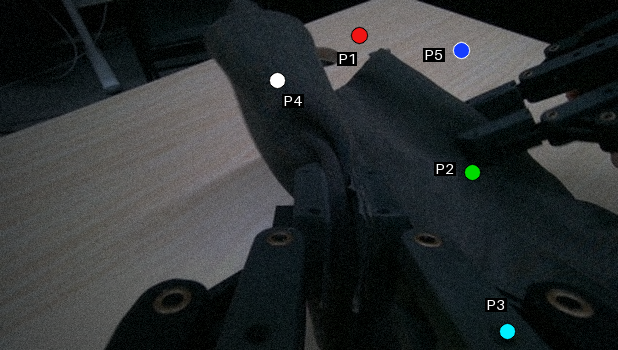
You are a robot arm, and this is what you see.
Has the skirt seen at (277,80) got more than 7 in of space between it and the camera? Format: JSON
{"value": false}
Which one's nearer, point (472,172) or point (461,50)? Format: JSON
{"value": "point (472,172)"}
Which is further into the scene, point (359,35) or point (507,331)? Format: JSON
{"value": "point (359,35)"}
